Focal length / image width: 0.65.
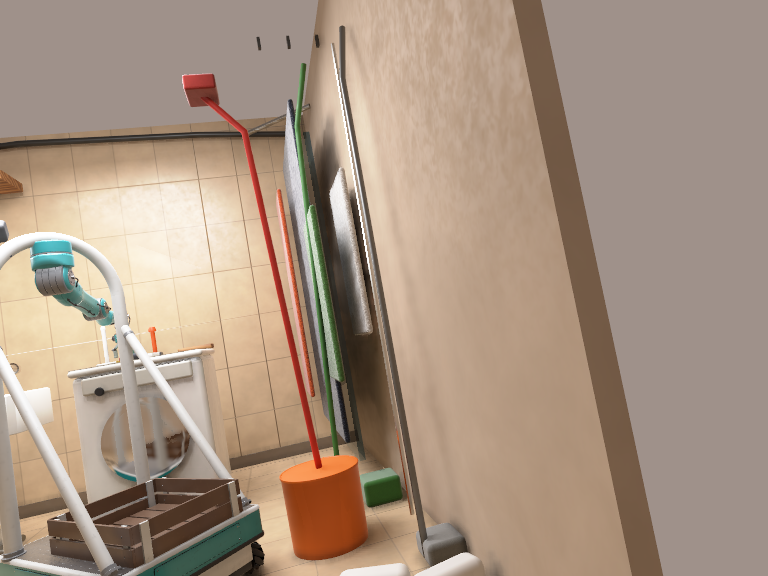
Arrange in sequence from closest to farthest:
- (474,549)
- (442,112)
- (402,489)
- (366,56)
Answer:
1. (442,112)
2. (474,549)
3. (366,56)
4. (402,489)

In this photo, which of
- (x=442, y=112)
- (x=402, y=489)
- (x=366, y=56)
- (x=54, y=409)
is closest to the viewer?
(x=442, y=112)

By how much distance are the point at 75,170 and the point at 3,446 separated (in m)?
2.439

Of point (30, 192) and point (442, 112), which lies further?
point (30, 192)

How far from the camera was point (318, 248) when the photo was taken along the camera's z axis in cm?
238.1

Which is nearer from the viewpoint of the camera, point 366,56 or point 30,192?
point 366,56

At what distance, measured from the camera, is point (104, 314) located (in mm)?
2536

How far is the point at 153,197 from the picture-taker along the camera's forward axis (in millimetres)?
3743

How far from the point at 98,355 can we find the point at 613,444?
11.771 ft

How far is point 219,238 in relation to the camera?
3812mm

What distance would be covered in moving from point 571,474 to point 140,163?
12.251 ft

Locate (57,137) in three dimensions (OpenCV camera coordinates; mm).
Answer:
(-2351, -1084, 3646)

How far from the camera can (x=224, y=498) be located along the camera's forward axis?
1.820 metres

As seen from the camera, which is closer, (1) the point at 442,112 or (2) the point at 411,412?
(1) the point at 442,112

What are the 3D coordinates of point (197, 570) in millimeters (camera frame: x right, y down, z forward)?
(-613, 929, 1665)

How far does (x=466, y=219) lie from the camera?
51.16 inches

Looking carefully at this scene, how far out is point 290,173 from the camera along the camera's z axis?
3.307 metres

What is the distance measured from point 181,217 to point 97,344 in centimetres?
107.2

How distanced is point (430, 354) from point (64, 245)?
1598mm

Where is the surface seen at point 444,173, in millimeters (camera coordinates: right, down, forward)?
(167, -315, 1393)

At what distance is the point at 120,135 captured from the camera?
12.275 ft

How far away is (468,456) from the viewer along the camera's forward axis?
1562 millimetres

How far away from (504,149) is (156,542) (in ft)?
5.067
